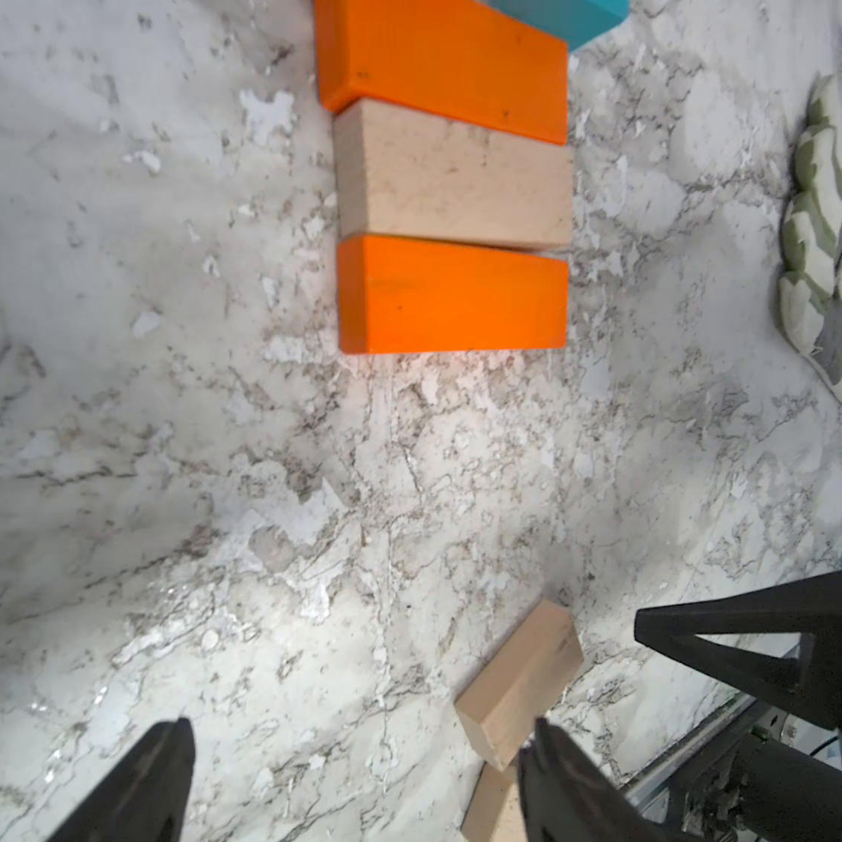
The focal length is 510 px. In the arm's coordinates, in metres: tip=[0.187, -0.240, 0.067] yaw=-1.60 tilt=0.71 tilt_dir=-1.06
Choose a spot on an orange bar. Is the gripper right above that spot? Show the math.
Orange bar: at (442, 58)
Going straight down, the gripper lands at: (231, 631)
Offset right in the image: about 0.058 m
Offset up in the image: about 0.147 m
Image right, in the arm's axes = (cos(yaw), sin(yaw)) = (cos(-1.60), sin(-1.60)) = (-0.029, -1.000)
Image up, in the arm's axes = (-sin(yaw), cos(yaw)) = (1.000, -0.029)
Move = offset right * image right + offset up * image up = 0.058 * (-0.029, -1.000) + 0.147 * (1.000, -0.029) = (0.145, -0.062) m
Goal = tip + move = (0.187, -0.240) + (0.145, -0.062) = (0.332, -0.302) m
Distance to move = sqrt(0.145^2 + (-0.062)^2) = 0.158 m
Lined up (within 0.02 m)? 0.158 >= 0.02, so no
